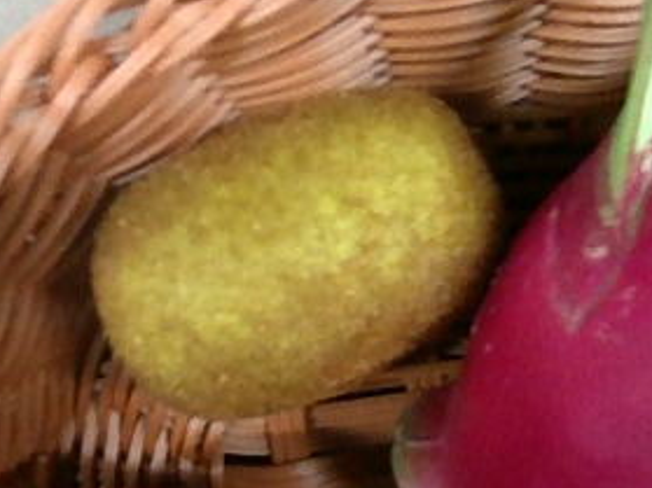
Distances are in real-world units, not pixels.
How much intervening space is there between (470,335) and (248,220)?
0.153 feet

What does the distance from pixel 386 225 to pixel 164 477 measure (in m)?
0.089

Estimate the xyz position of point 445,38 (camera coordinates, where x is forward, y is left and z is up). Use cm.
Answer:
(15.0, -1.8, 3.2)

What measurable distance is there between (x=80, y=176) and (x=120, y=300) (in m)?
0.021

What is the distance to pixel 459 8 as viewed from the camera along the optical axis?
0.143 meters

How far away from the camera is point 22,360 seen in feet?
0.531

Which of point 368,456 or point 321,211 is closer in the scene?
point 321,211

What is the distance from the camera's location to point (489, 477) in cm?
13.1

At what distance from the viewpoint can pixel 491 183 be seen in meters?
0.146

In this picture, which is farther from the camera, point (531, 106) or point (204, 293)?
point (531, 106)

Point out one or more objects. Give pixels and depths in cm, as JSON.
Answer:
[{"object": "rough yellow fruit", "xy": [290, 251], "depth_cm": 13.6}]

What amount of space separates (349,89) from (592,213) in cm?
4.5

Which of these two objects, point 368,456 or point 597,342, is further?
point 368,456

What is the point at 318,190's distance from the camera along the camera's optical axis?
0.449 feet

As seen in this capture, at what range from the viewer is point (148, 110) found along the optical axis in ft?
0.455

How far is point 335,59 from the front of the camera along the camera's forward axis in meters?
0.146

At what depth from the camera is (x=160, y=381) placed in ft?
0.469

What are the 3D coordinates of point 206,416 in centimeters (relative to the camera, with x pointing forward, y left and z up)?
(14.8, 2.0, -2.9)
